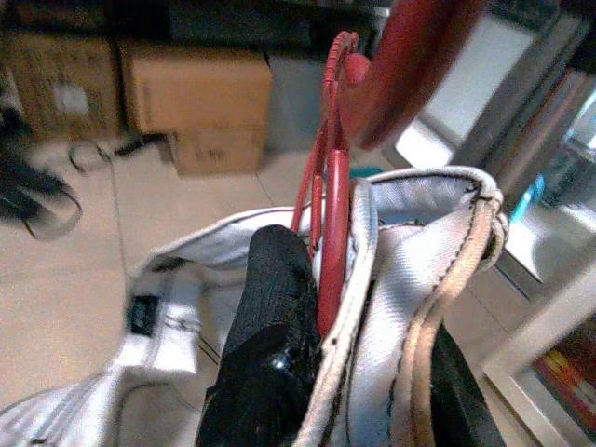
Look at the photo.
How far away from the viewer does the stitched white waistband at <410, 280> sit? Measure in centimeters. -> 6.2 cm.
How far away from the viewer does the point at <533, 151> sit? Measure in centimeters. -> 98.1 cm.
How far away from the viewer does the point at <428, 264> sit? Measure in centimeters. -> 6.3 cm.
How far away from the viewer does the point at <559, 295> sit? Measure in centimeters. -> 79.0 cm.
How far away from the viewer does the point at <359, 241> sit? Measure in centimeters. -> 6.8 cm.
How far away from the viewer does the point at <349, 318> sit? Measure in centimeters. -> 6.1 cm.
